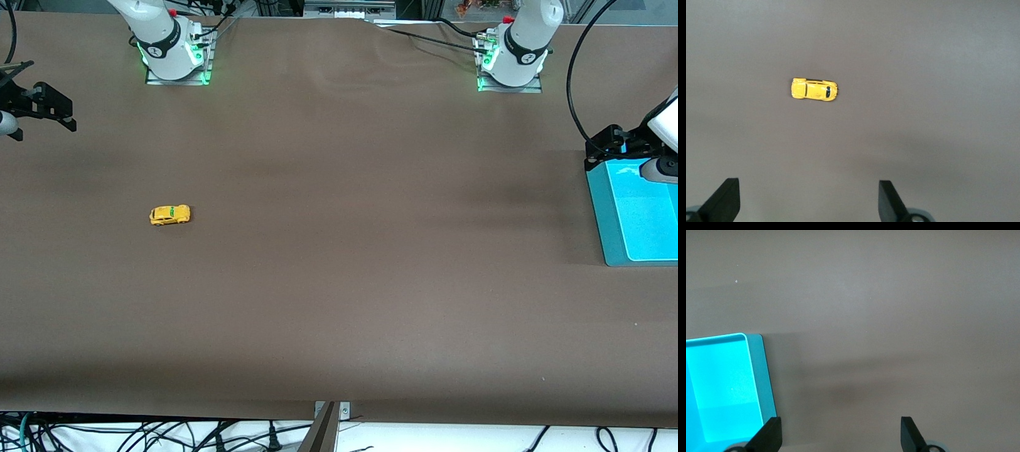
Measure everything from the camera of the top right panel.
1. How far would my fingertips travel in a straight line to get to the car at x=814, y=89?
38.4 centimetres.
